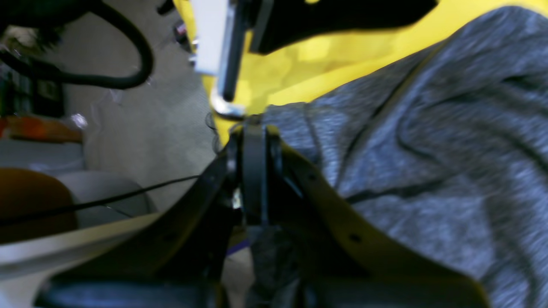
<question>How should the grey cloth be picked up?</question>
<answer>Pinch a raised fold of the fabric gently and lift it slowly so it doesn't snag.</answer>
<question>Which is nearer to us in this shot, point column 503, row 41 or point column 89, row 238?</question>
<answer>point column 503, row 41</answer>
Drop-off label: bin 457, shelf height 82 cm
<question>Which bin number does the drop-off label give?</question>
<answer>The label gives bin 457.</answer>
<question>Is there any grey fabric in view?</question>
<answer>Yes, there is.</answer>
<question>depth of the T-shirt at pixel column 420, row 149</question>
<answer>around 14.1 cm</answer>
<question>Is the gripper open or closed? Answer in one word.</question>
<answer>Open</answer>
